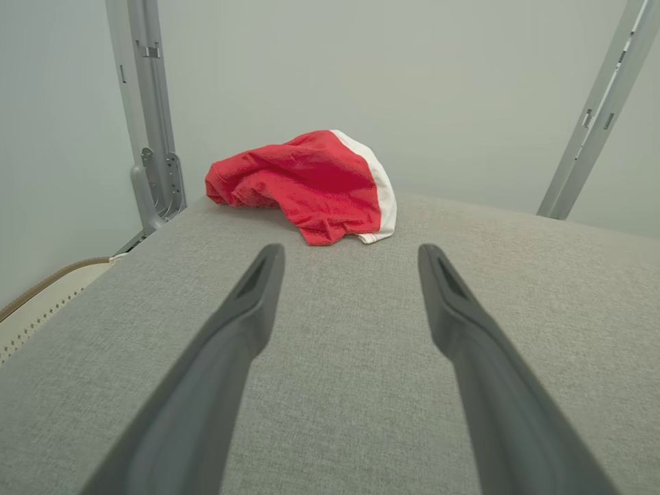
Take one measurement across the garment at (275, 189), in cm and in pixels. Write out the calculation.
Real size ≈ 22.5 cm
Endpoints: (206, 193), (390, 184)
Size in pixels = sqrt((390 - 206)^2 + (193 - 184)^2) = 184 px
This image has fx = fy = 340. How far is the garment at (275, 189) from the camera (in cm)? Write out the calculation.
Distance = focal length * real size / size in pixels = 340 * 22.5 / 184 = 41.6 cm
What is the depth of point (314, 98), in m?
0.781
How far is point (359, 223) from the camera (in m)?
0.381
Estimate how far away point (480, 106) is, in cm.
73.3
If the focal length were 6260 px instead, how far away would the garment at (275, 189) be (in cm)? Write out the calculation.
Distance = focal length * real size / size in pixels = 6260 * 22.5 / 184 = 765.5 cm
